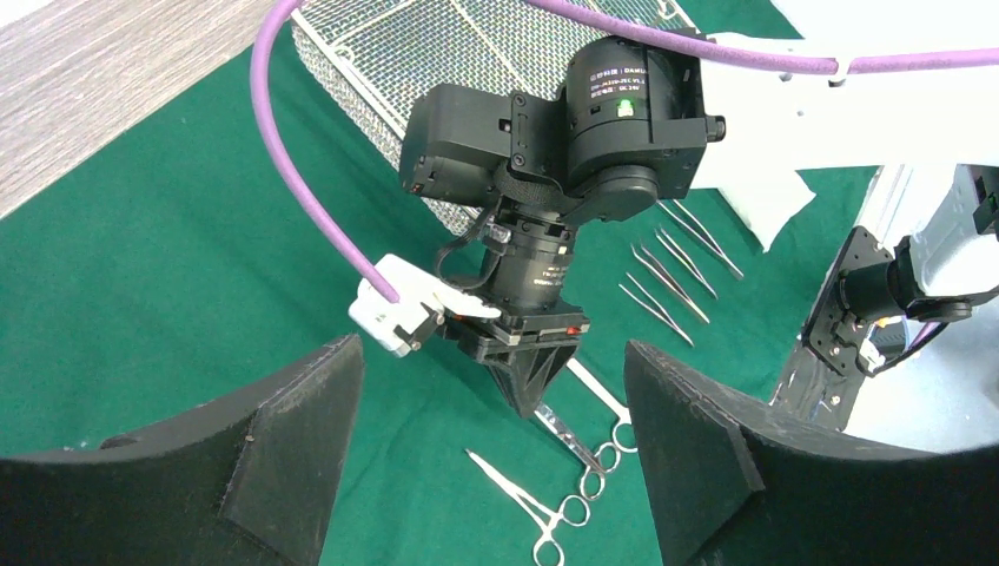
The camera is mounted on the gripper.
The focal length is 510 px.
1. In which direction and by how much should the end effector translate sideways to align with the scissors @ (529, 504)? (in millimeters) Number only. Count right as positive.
+28
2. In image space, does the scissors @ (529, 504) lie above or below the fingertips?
below
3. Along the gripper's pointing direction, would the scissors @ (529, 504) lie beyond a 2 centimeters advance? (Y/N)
Y
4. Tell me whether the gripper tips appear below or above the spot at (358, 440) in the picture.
above
